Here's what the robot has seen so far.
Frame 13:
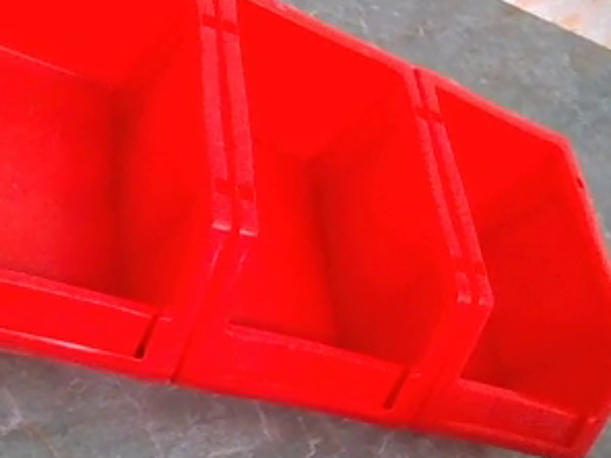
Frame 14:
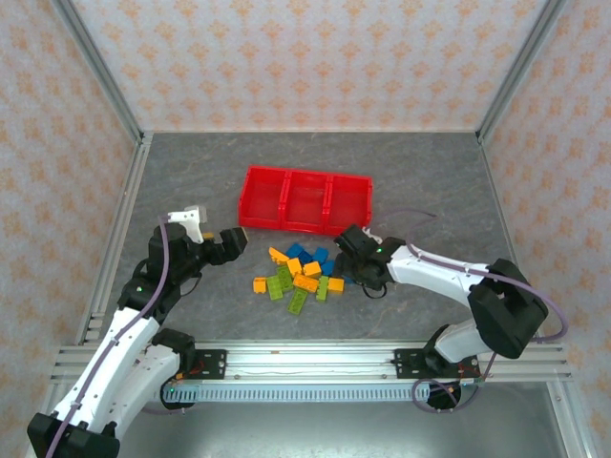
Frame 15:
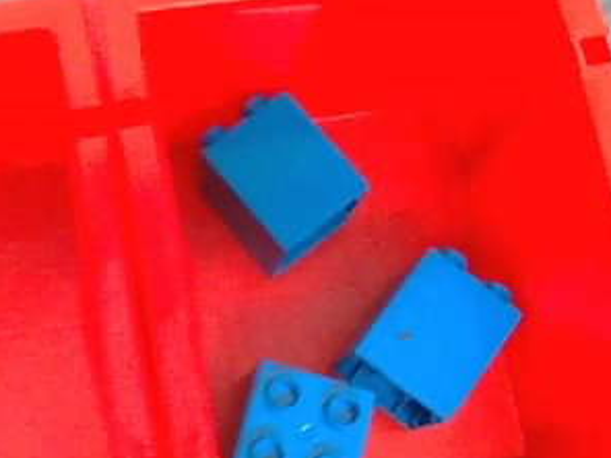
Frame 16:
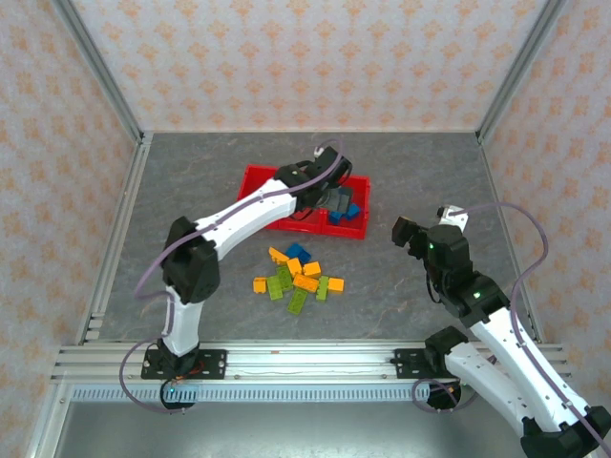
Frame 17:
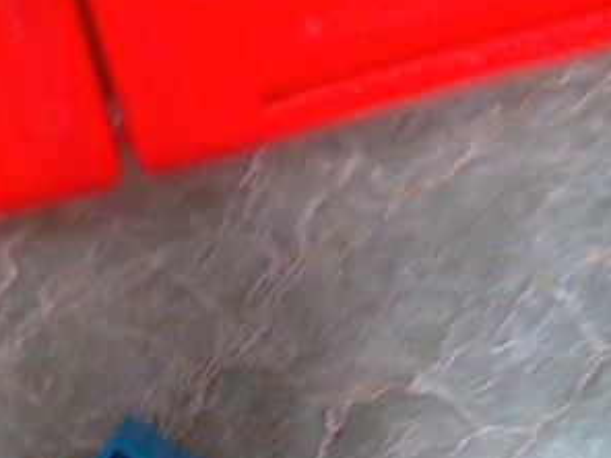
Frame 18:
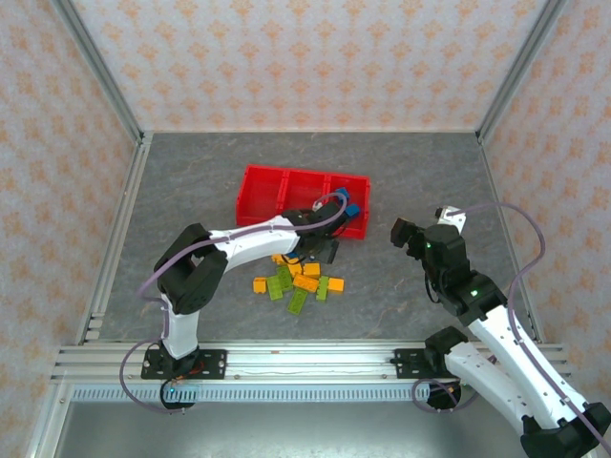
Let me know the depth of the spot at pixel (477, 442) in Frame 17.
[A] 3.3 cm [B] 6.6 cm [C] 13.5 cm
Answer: C
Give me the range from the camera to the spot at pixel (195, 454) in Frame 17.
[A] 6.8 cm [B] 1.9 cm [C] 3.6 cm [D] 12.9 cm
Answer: D
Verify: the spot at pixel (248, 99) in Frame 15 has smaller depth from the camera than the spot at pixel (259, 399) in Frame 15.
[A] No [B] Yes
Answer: A
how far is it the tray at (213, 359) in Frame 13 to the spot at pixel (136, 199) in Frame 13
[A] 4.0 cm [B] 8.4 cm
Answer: B
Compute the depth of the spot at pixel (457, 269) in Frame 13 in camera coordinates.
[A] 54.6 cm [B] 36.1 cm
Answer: B
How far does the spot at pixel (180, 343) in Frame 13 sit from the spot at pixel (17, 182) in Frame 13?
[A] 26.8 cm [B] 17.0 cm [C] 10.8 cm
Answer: C
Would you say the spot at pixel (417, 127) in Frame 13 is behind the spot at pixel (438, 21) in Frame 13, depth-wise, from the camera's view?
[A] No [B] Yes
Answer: A
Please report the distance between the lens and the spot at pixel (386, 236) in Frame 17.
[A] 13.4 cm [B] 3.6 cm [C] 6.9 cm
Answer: A
